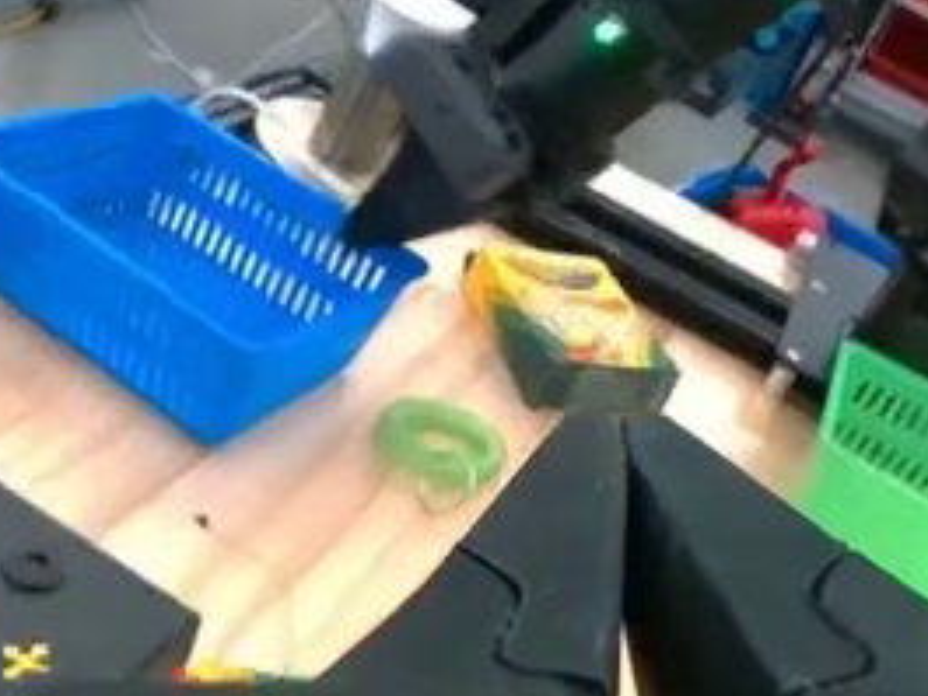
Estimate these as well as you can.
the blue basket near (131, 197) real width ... 156 millimeters
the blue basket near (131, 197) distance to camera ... 499 millimeters
